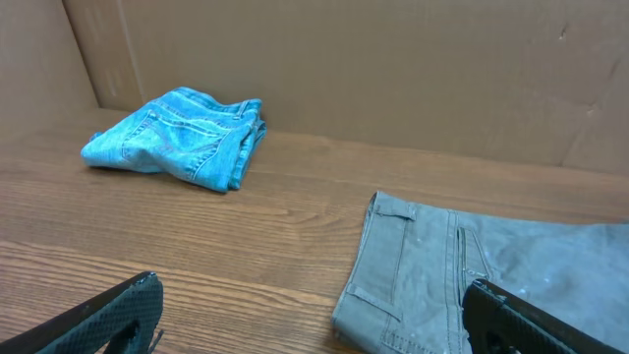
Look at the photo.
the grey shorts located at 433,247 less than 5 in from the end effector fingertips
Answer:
No
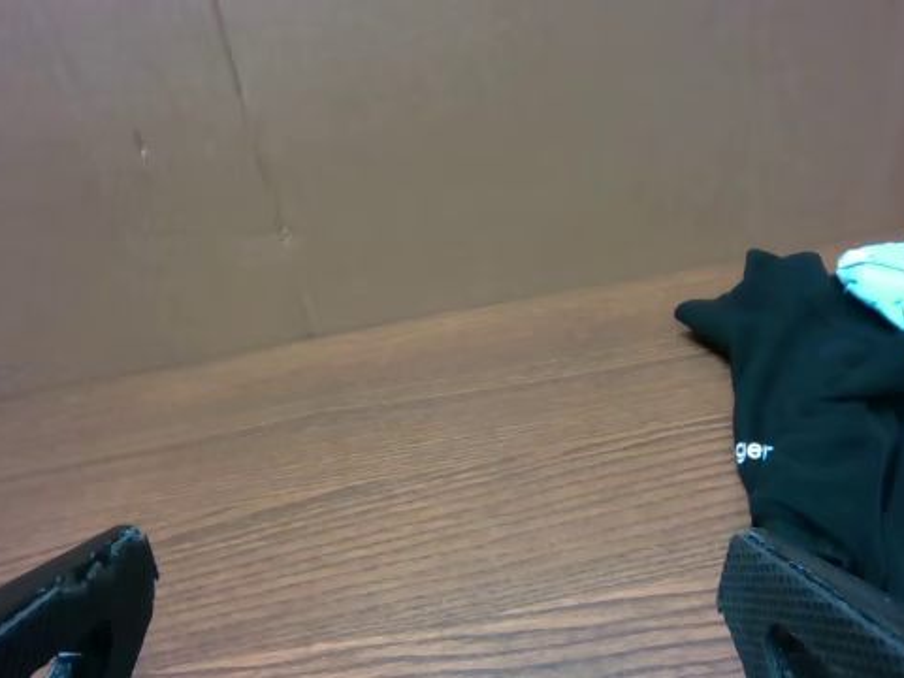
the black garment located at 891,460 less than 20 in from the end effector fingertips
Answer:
Yes
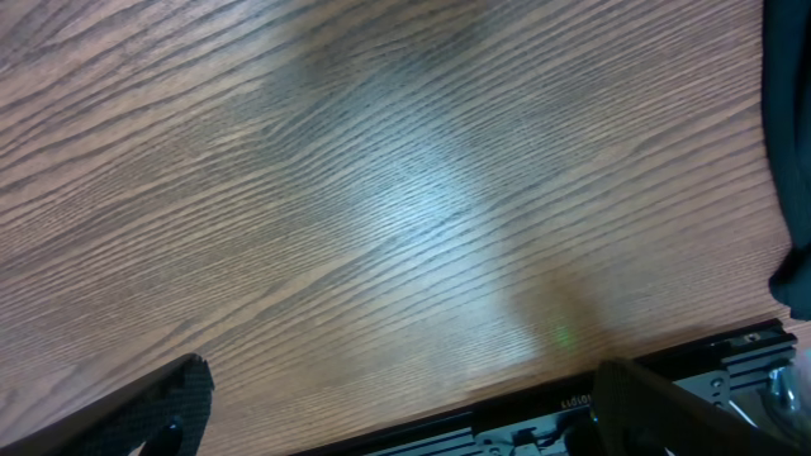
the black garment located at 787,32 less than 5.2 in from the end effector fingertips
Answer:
No
